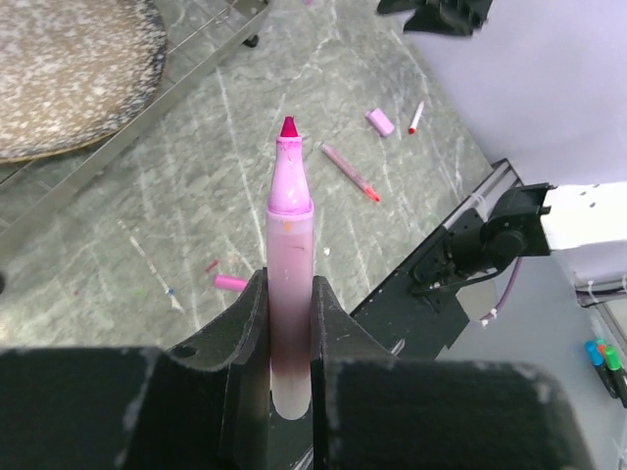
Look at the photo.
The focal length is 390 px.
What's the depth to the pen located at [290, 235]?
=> 4.3 inches
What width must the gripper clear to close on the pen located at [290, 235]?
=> 0.5 inches
